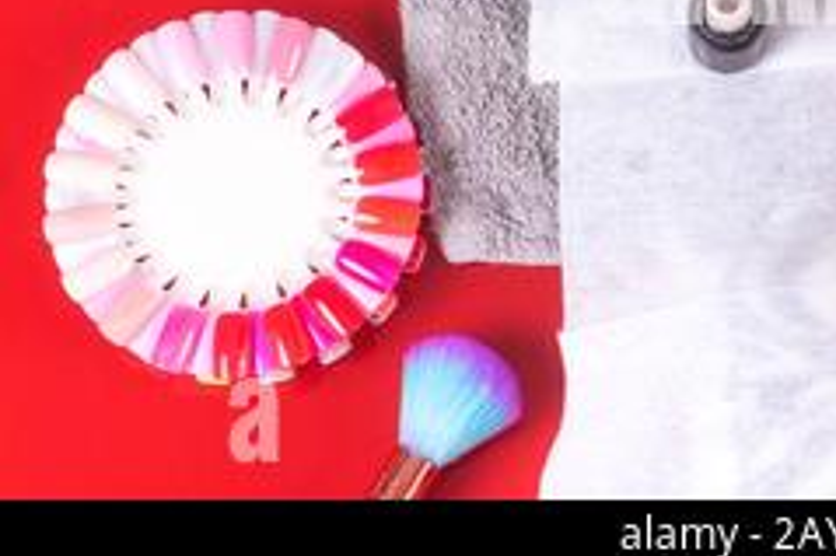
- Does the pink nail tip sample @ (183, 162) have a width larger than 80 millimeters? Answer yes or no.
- yes
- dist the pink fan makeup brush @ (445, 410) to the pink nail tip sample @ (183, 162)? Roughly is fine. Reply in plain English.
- The actual distance between the pink fan makeup brush @ (445, 410) and the pink nail tip sample @ (183, 162) is close to 111 millimeters.
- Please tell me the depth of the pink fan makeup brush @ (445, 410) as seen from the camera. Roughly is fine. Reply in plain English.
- The pink fan makeup brush @ (445, 410) lies at roughly 890 millimeters from the camera.
